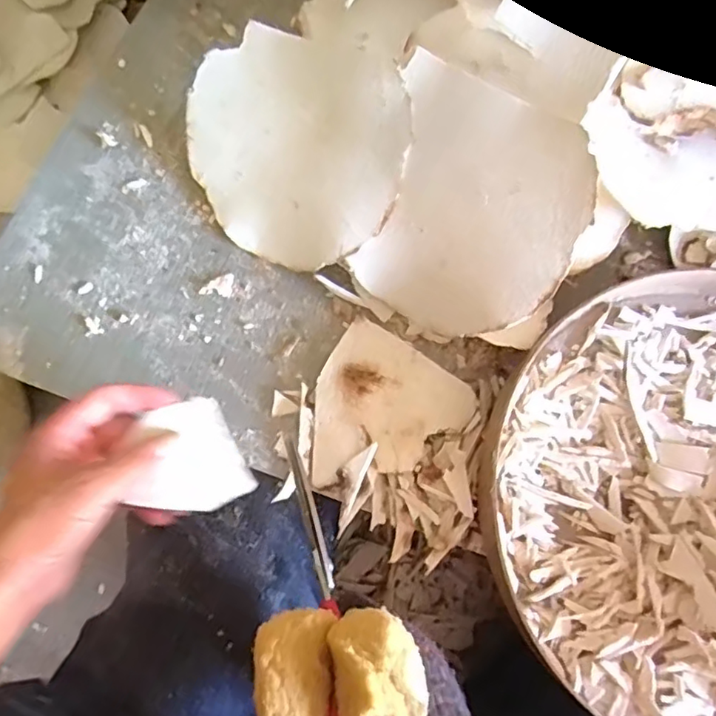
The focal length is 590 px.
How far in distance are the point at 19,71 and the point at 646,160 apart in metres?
0.77

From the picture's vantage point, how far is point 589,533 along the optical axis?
387 millimetres

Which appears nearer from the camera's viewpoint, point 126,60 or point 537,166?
point 537,166

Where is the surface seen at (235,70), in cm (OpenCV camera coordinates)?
(-9.2, -21.5, 44.2)

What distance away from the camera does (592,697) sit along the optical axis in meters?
0.35

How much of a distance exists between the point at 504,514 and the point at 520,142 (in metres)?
0.24

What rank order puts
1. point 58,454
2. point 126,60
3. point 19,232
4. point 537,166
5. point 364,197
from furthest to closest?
point 126,60, point 19,232, point 364,197, point 537,166, point 58,454

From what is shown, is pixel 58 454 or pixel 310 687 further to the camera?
pixel 58 454

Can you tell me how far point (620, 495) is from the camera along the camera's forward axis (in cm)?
38.7

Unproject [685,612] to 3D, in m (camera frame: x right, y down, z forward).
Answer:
(0.194, 0.151, 0.350)

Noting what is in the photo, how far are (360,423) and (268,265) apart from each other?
145 mm

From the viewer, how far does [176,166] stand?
482 millimetres

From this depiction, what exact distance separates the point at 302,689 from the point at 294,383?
0.21m

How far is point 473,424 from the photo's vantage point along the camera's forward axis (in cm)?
40.7

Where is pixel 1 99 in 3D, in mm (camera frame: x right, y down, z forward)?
(-468, -339, 774)

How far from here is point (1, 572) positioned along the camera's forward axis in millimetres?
283

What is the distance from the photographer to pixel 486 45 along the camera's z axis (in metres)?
0.39

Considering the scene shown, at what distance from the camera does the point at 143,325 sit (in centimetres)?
44.6

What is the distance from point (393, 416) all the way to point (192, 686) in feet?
0.71

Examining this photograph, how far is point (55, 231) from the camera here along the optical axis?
18.34 inches

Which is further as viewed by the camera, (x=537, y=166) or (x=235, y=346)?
(x=235, y=346)

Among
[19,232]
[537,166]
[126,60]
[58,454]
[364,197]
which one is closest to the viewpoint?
[58,454]

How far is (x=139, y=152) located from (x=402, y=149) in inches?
8.97
